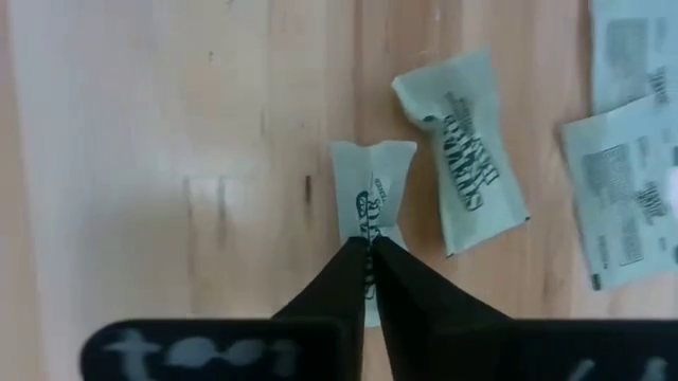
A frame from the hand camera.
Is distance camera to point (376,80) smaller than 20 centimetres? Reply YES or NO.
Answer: YES.
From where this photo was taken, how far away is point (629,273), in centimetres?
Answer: 11.7 centimetres.
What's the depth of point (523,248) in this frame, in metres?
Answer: 0.112 metres.
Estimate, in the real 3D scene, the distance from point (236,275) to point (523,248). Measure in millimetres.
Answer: 92 millimetres.
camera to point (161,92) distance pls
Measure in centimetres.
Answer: 9.4 centimetres.
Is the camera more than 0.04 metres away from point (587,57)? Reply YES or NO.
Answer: YES.
